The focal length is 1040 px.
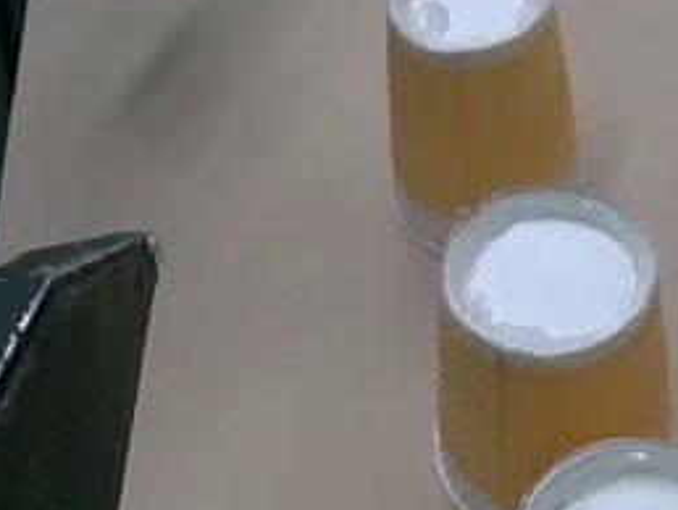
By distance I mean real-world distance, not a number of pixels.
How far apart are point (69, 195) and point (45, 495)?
0.356 meters

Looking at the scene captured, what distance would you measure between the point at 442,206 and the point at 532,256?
0.083 metres

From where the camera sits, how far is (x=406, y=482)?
1.024 ft

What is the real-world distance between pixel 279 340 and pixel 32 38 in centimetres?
22.3

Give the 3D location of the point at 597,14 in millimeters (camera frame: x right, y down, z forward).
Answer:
(112, -105, 443)

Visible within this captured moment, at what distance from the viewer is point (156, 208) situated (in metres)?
0.404

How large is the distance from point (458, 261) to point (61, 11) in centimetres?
31.5

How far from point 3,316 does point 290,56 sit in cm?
39.0

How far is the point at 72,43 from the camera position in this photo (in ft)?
1.575

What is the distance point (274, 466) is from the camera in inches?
12.69

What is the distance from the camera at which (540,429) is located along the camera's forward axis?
0.819 ft

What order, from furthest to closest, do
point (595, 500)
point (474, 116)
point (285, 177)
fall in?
point (285, 177) → point (474, 116) → point (595, 500)

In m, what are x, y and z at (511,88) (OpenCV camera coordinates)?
(0.052, -0.051, 0.312)

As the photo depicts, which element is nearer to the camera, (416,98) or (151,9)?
(416,98)

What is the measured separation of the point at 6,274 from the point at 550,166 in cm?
27.2

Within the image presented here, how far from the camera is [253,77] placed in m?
0.447

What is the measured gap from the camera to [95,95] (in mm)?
453

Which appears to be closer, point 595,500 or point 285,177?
point 595,500

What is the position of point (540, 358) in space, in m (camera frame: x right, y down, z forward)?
(0.046, 0.024, 0.237)

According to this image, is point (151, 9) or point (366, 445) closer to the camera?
point (366, 445)

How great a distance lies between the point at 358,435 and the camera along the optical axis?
32.5 cm

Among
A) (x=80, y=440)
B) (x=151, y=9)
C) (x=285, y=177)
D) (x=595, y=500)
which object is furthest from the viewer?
(x=151, y=9)

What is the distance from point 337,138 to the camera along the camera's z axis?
41.6cm
